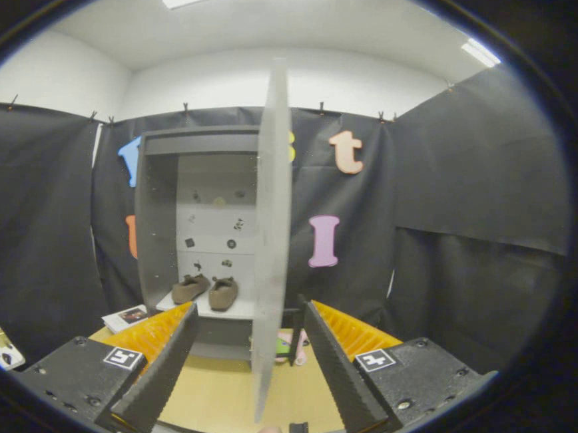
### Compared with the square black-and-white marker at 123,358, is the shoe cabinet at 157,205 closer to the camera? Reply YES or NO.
NO

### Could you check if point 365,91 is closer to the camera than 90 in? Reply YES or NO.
YES

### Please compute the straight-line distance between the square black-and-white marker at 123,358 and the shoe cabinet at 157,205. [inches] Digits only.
27.9

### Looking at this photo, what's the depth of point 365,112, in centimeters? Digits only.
112.6

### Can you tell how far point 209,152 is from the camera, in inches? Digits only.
21.8

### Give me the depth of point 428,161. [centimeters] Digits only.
84.3

